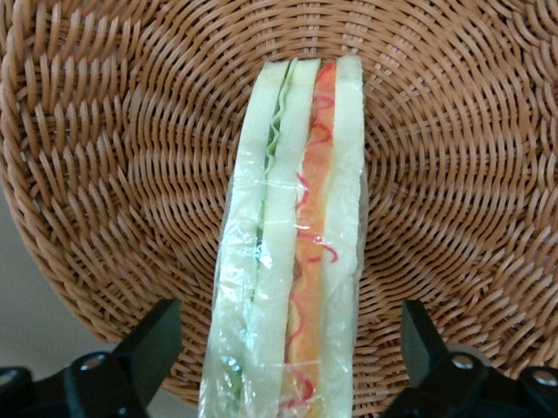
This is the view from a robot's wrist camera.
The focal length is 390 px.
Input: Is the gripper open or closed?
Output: The gripper is open.
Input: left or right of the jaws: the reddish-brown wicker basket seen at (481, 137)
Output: right
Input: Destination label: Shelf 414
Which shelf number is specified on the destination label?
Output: Shelf 414
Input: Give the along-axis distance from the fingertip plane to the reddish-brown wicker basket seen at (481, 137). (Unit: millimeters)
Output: 40
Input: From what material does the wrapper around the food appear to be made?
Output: The wrapper appears to be made of clear plastic film.
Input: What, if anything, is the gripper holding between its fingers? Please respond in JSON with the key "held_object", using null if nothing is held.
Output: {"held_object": null}
